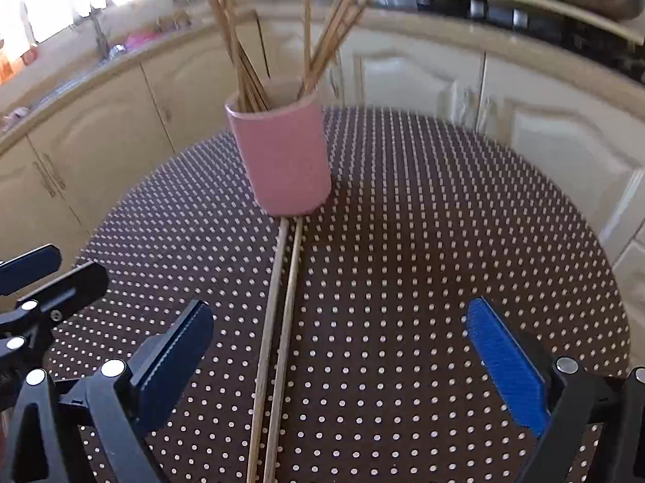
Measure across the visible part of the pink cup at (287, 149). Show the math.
Physical size ≈ 13.1 cm
Edge pixels: (266, 84), (309, 213)
Size in the image = √((309 − 266)² + (213 − 84)²) = 136 px
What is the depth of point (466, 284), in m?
0.234
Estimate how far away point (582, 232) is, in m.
0.253
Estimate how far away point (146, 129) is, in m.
0.880
